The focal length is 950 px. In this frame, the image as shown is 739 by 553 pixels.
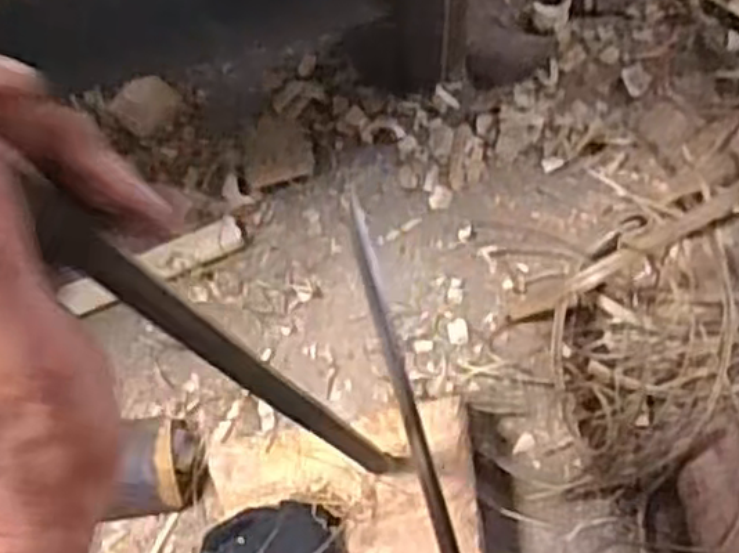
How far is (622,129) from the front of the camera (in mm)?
695

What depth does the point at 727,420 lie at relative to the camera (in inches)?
23.49

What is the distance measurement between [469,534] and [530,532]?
0.066 metres

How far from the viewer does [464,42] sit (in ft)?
2.289

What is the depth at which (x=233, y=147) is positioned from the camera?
70.4cm

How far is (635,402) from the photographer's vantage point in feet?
2.055

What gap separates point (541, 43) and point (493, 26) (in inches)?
1.79

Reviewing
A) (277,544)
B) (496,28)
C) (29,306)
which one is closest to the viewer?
(29,306)

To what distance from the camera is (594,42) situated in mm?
710

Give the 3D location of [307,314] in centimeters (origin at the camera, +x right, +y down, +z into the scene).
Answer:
(-4.4, 2.8, 67.7)

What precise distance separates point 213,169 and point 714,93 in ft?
1.177

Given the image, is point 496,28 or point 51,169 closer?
point 51,169

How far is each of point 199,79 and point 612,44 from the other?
296 mm

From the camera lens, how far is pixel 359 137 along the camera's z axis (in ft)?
2.296

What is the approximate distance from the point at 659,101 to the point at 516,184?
118mm

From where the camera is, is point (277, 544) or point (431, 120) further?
point (431, 120)

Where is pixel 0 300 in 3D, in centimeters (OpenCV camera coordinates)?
(-9.4, 0.7, 24.4)

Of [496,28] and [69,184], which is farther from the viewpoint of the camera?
[496,28]

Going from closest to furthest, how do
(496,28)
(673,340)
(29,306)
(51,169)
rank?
(29,306) < (51,169) < (673,340) < (496,28)

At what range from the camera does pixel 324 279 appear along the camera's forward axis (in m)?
0.681

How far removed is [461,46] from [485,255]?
147mm

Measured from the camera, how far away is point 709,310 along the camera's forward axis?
25.44 inches

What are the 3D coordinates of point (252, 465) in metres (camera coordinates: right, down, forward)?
(-0.077, 0.124, 0.614)
